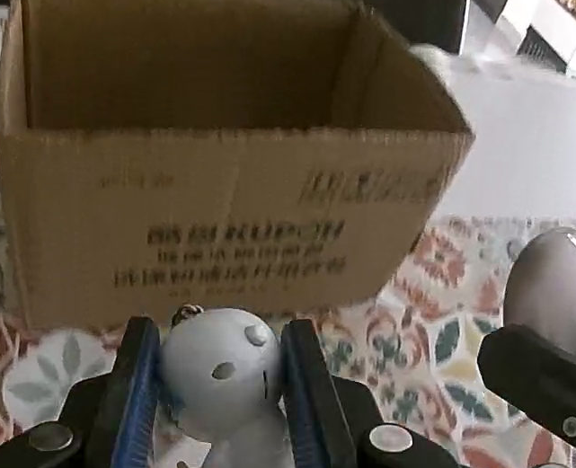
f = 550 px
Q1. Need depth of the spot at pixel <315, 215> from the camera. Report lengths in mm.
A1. 280 mm

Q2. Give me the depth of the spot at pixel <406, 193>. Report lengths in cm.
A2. 28.8 cm

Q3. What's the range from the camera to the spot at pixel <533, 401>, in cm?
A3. 12.8 cm

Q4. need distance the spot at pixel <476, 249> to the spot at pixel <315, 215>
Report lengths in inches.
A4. 9.0 in

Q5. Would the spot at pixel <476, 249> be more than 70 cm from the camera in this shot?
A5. No

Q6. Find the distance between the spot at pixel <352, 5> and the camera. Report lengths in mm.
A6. 355 mm

